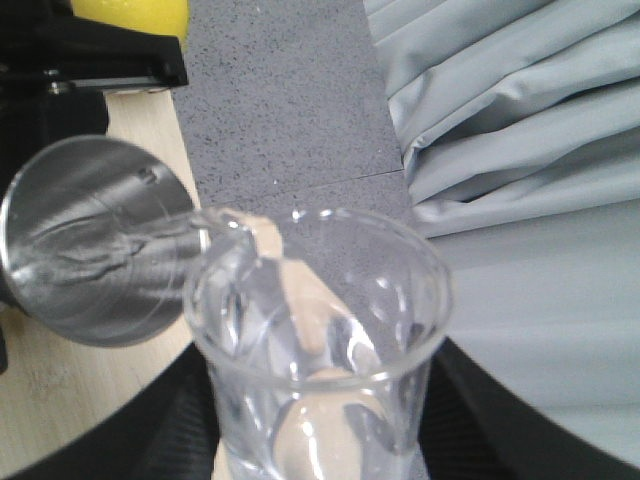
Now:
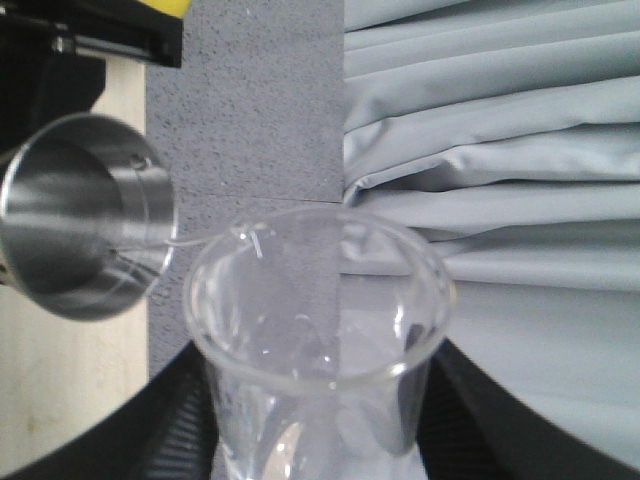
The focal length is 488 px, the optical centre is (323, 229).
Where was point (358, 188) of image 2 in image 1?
[416, 150]
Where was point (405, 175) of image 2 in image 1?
[460, 122]
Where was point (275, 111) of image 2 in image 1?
[310, 97]
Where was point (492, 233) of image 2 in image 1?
[571, 156]
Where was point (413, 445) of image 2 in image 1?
moved
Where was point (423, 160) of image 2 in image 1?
[475, 101]
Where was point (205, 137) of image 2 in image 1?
[247, 142]
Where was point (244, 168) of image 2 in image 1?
[293, 161]
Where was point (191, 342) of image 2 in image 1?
on the gripper
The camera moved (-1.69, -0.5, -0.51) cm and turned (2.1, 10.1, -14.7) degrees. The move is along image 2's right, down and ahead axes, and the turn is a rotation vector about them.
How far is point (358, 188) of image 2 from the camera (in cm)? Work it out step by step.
In image 1: (416, 150)
Lens distortion: small
Without the rotation = (416, 150) rotated by (-2.1, -10.1, 14.7) degrees = (344, 184)
Parallax in x = 344 - 358 = -14 px
Pixels from centre = 344 - 323 = 21 px
Depth = (focal length * move right - pixels from centre * move ahead) / parallax = (488 * (-1.69) - 21 * (-0.51)) / (-14) = (-824.72 - (-10.71)) / (-14) = -814.01 / (-14) = 58.1 cm
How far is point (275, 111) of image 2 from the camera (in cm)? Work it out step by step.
In image 1: (310, 97)
Lens distortion: small
Without the rotation = (310, 97) rotated by (-2.1, -10.1, 14.7) degrees = (256, 104)
Parallax in x = 256 - 275 = -19 px
Pixels from centre = 256 - 323 = -67 px
Depth = (focal length * move right - pixels from centre * move ahead) / parallax = (488 * (-1.69) - (-67) * (-0.51)) / (-19) = (-824.72 - 34.17) / (-19) = -858.89 / (-19) = 45.2 cm
